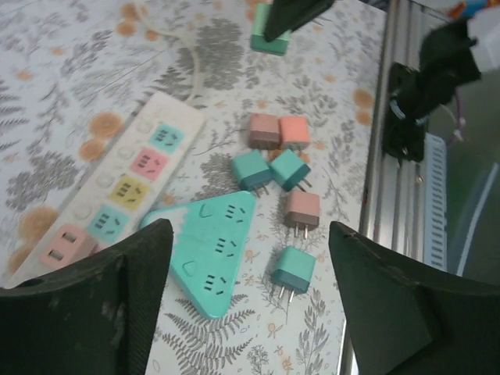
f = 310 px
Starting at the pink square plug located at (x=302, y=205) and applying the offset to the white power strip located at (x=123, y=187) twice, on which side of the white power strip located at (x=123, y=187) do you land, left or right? Left
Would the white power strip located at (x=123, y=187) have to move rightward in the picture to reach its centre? Yes
